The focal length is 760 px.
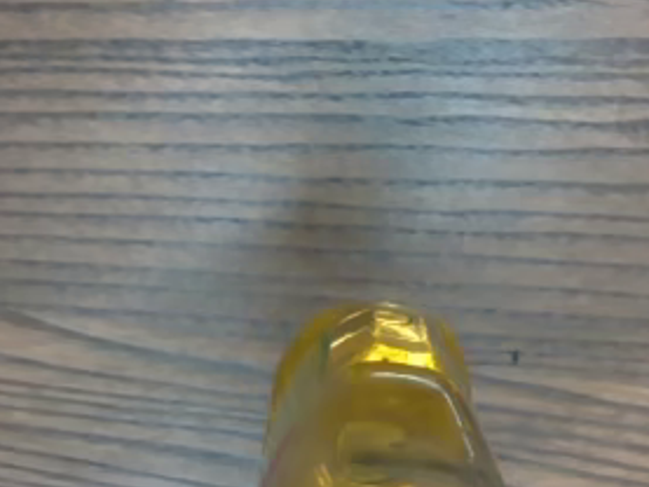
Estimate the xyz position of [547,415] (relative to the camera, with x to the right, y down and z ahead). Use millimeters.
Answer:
(74, 57, 246)

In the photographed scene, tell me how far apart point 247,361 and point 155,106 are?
0.08 metres

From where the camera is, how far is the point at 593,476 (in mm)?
248

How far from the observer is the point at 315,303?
0.799 feet

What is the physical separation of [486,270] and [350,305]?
0.148 feet

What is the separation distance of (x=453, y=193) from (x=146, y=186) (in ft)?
0.31

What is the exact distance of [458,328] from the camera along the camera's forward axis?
0.24 metres

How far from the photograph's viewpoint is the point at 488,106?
0.24m

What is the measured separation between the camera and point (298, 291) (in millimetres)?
243

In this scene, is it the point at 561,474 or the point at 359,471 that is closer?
the point at 359,471

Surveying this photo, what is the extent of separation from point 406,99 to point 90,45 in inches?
3.77

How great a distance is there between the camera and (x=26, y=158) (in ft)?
0.79

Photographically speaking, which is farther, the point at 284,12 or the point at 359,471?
the point at 284,12

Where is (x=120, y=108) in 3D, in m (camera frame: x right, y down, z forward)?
(-0.061, -0.040, 0.238)

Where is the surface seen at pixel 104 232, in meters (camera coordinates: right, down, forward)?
(-0.067, -0.003, 0.242)

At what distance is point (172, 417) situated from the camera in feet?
0.81

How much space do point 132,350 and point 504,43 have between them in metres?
0.15

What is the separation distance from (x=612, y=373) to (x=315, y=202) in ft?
0.37

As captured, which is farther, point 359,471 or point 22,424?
point 22,424

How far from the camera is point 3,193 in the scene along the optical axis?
242mm

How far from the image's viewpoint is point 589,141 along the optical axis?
0.775ft
